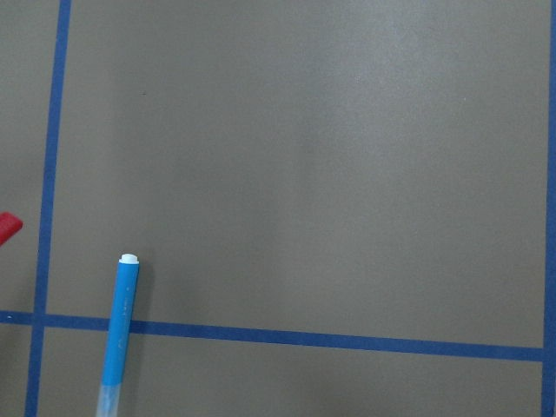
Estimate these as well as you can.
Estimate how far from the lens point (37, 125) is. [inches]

13.0

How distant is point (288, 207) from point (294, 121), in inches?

2.7

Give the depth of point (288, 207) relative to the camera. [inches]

12.4

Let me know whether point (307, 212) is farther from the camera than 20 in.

no

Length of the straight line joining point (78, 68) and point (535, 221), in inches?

15.1

